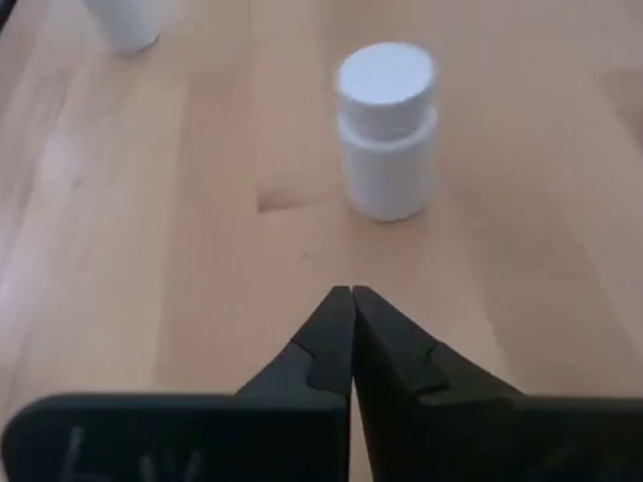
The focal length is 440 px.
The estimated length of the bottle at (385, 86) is 8cm.
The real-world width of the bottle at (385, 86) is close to 4cm.
